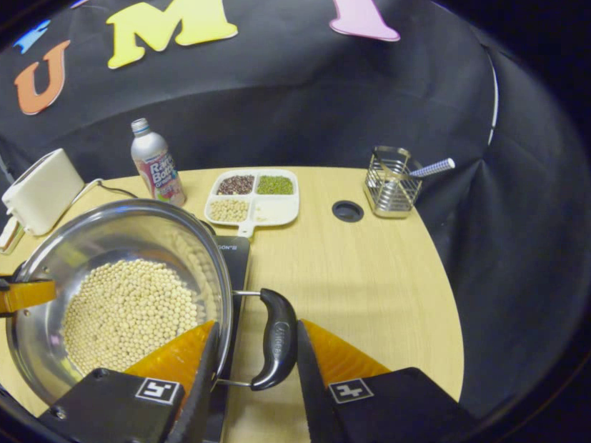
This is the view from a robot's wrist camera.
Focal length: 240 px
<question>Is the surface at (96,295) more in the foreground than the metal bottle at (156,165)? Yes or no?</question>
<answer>yes</answer>
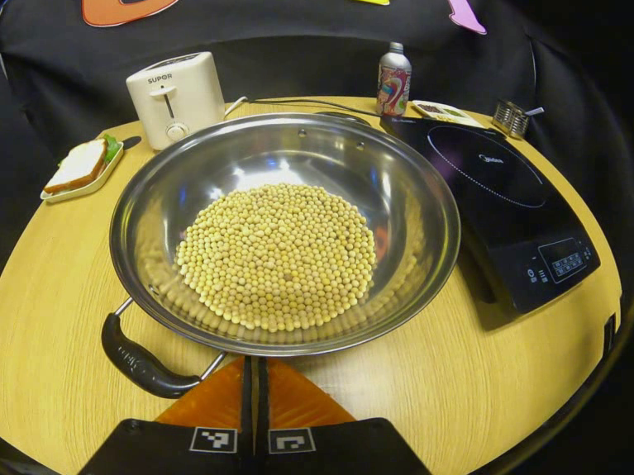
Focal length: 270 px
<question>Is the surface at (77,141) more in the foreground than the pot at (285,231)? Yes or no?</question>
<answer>no</answer>
